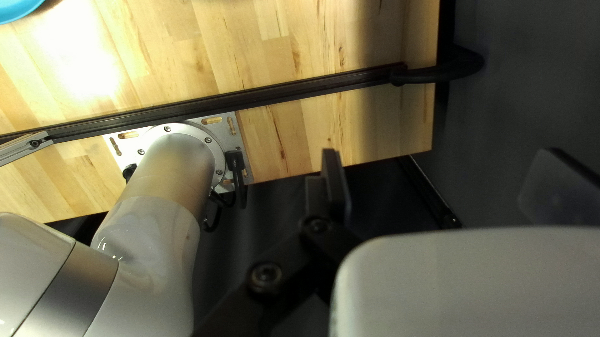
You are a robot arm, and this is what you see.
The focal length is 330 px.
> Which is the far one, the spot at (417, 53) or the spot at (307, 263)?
spot at (417, 53)
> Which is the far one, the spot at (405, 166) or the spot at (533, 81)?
spot at (405, 166)
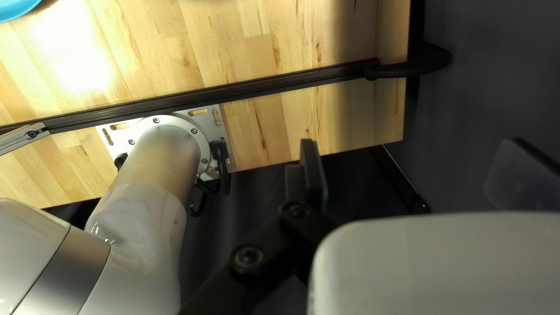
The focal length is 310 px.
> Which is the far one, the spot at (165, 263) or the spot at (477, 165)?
spot at (477, 165)
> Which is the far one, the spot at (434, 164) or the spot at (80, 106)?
spot at (434, 164)
